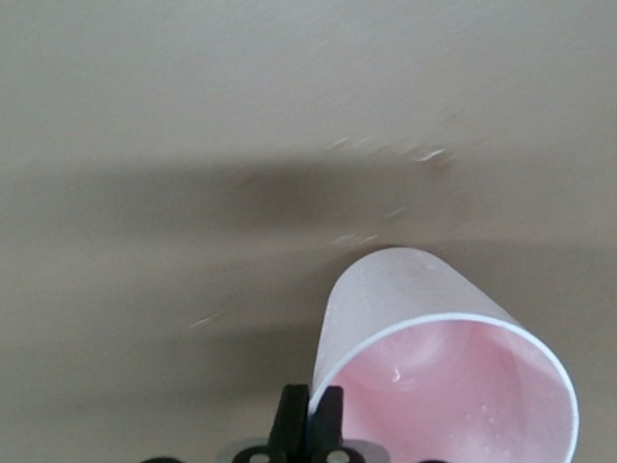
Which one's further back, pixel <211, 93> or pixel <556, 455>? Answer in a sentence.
My answer is pixel <211, 93>.
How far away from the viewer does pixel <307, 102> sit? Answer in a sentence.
Pixel <307, 102> sits about 22.0 centimeters away.
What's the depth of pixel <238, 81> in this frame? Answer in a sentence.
Pixel <238, 81> sits about 21.8 centimeters away.
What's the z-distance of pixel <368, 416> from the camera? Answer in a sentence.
I'd say 20.6 centimeters.
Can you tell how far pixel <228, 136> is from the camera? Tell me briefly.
Close to 22.4 centimeters.
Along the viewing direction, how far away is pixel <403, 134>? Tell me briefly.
Somewhere near 22.3 centimeters.
